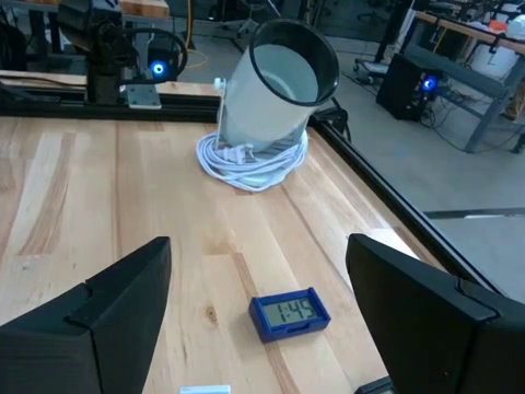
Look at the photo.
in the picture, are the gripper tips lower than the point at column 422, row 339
no
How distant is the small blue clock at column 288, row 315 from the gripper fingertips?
8.4 inches
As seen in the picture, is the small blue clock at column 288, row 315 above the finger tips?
no
